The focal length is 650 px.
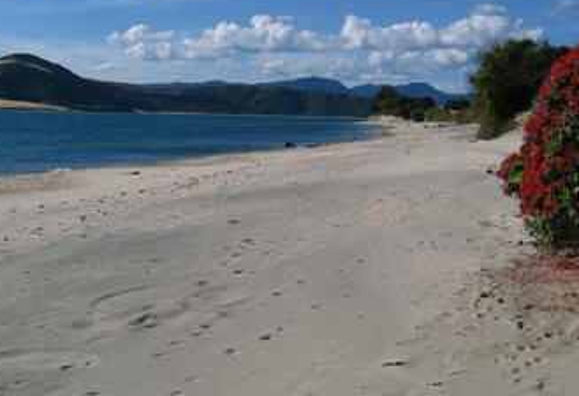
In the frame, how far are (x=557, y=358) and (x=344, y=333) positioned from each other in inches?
73.7

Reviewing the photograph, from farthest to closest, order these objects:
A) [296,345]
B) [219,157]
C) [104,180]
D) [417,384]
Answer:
[219,157]
[104,180]
[296,345]
[417,384]

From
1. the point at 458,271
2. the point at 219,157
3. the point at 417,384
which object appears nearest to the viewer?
the point at 417,384

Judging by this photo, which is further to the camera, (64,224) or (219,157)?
(219,157)

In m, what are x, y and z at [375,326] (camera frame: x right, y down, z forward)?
(0.82, 1.21, 6.28)

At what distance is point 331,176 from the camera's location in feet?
57.3

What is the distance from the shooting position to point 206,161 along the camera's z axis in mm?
33721

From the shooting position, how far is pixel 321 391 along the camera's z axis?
16.4ft

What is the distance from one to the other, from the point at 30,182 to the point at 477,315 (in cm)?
2005

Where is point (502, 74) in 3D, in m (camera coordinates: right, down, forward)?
(11.73, -6.80, 35.51)

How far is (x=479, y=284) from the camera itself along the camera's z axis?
23.0 feet

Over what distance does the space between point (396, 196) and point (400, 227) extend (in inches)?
113

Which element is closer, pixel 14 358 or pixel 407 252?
pixel 14 358

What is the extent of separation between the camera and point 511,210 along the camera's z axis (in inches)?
424

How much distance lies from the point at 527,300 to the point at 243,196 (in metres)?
9.26

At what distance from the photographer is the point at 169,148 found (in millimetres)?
47539

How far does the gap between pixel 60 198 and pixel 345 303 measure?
39.1ft

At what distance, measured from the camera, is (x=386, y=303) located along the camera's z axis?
689 cm

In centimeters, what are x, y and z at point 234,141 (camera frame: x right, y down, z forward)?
(-519, -541, 6177)

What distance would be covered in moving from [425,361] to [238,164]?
23.3 metres

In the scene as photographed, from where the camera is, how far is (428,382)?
197 inches

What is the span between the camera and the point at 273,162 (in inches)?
1070
